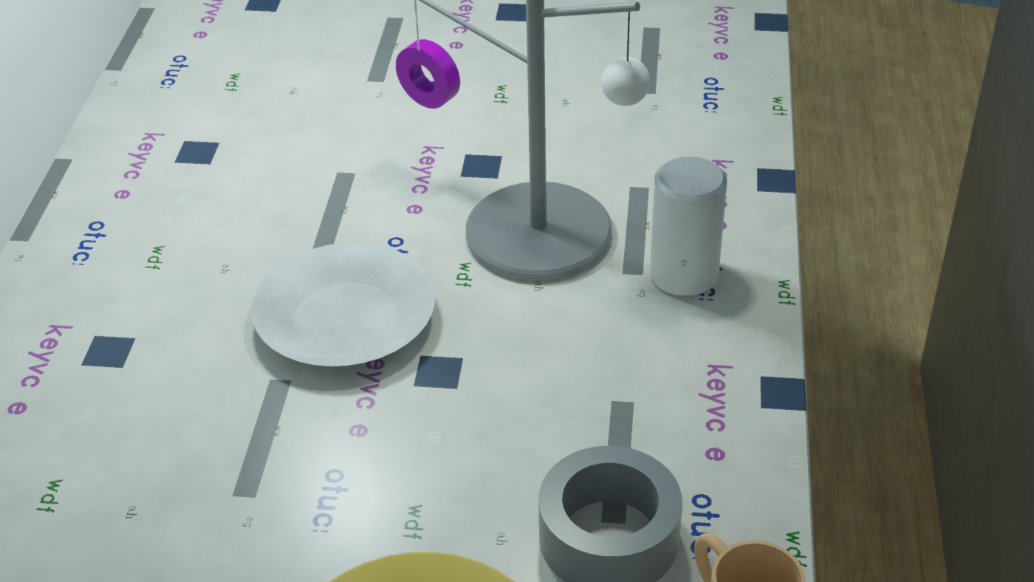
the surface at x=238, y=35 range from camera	1.79 m
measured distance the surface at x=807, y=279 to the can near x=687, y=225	1.51 m
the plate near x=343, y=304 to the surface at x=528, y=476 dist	0.28 m
